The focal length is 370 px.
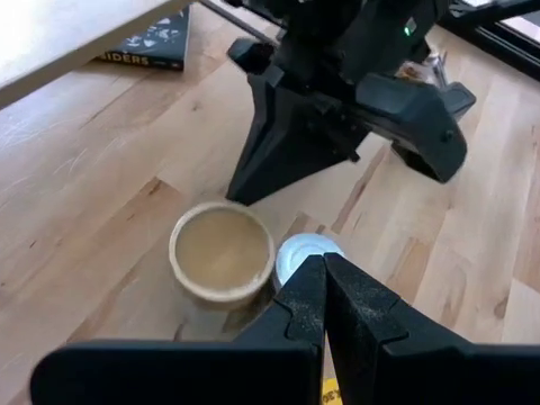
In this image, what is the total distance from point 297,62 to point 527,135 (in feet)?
1.467

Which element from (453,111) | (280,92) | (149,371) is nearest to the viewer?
(149,371)

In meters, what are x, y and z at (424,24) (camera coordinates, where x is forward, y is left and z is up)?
(0.191, -0.083, 0.096)

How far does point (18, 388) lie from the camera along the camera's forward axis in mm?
242

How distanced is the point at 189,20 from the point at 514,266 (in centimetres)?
47.4

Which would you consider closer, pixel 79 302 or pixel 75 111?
pixel 79 302

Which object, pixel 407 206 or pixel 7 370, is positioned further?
pixel 407 206

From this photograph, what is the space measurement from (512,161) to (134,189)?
454 mm

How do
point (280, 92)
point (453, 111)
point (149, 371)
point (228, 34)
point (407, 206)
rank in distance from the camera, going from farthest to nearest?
point (228, 34) → point (407, 206) → point (453, 111) → point (280, 92) → point (149, 371)

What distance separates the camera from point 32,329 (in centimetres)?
26.0

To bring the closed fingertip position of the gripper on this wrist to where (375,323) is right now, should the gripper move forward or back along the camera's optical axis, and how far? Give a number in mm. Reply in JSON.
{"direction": "back", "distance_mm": 46}

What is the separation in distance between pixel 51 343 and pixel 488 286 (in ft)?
1.262

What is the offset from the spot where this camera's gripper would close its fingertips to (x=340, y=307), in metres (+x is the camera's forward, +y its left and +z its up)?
(-0.030, -0.001, -0.003)

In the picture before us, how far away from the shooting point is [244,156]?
0.716 ft

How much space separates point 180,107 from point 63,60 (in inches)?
7.63

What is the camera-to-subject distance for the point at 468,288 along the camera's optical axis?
348 mm

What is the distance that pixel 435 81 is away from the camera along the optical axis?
1.639ft

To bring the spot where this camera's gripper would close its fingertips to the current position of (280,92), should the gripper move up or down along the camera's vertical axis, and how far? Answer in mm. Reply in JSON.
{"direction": "up", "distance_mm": 79}

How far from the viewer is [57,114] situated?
0.354 meters

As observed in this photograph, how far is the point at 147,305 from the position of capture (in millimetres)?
283

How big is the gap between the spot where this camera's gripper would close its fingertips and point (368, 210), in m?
0.276

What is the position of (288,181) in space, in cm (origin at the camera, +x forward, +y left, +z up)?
(21.9, -1.1, 1.2)

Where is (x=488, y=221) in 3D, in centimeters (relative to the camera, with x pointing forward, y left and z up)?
(39.7, -24.6, -2.1)

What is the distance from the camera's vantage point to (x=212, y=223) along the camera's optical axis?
210 mm

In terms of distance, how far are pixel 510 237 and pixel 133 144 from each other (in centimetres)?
41.0

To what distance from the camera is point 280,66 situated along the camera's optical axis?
0.210m

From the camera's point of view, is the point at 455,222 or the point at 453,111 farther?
the point at 455,222
